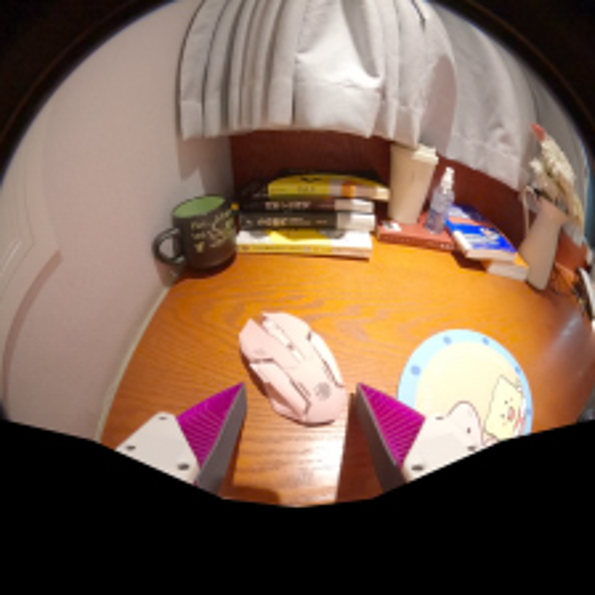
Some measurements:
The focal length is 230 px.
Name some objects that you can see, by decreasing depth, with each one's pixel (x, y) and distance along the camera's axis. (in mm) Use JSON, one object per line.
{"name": "book", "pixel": [391, 232], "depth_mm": 376}
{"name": "book", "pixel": [301, 184], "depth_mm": 356}
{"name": "book", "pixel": [293, 203], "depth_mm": 352}
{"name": "book", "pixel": [328, 221], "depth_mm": 351}
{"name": "book", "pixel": [471, 232], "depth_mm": 350}
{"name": "book", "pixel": [290, 240], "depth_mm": 350}
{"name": "clear spray bottle", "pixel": [442, 197], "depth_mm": 330}
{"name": "beige paper cup", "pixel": [413, 171], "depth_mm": 320}
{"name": "dark green mug", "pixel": [203, 232], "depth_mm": 272}
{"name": "pink computer mouse", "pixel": [298, 370], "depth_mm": 178}

